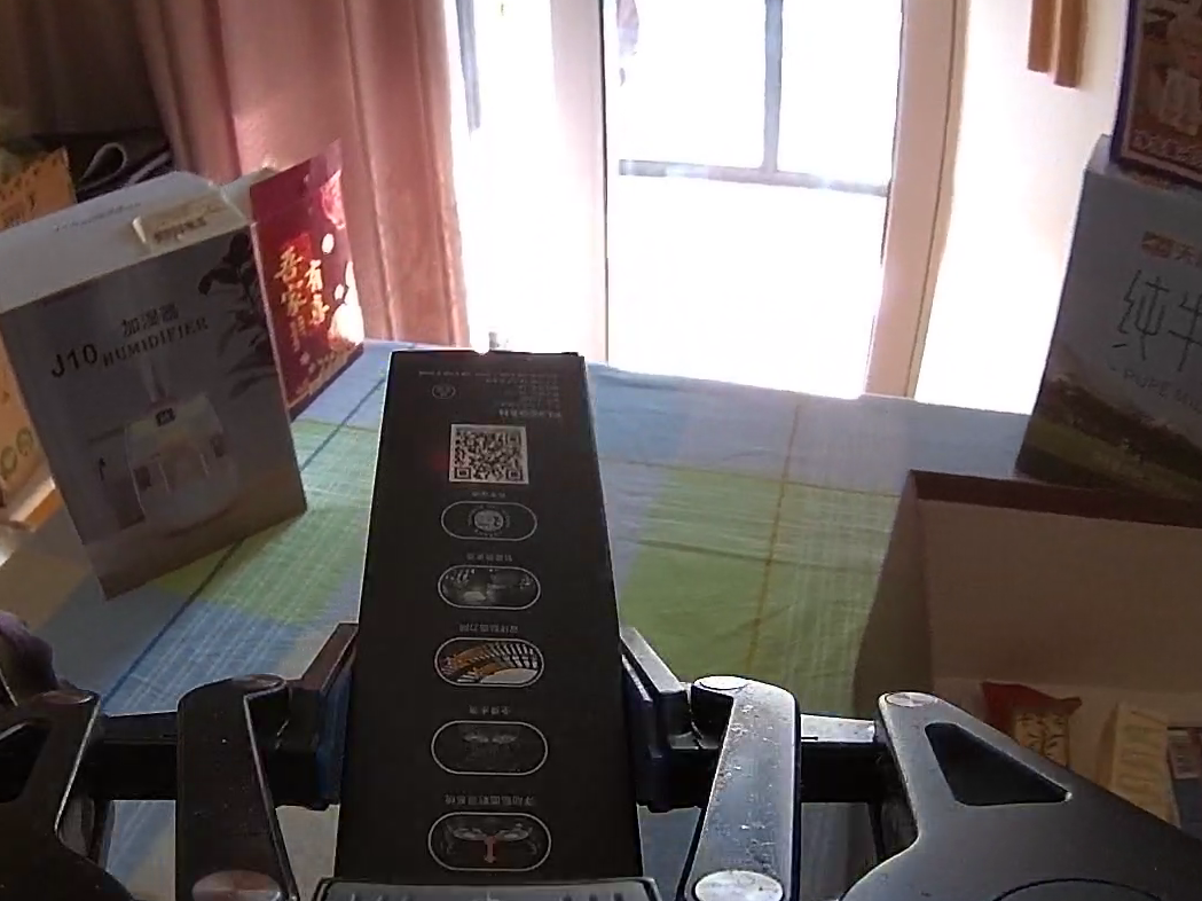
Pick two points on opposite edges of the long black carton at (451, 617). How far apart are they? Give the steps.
Physical size ≈ 3.8 cm
Edge pixels: (360, 617), (617, 617)
Apparent size = 617 - 360 = 257 px
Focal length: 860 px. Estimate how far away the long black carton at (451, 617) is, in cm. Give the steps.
Distance = focal length · physical size / apparent size = 860 · 3.8 / 257 = 12.7 cm
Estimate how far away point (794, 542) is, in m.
0.450
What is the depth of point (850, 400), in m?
0.561
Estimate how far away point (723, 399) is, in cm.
57.3
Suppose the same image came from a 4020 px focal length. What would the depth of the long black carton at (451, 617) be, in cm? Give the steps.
Distance = focal length · physical size / apparent size = 4020 · 3.8 / 257 = 59.4 cm
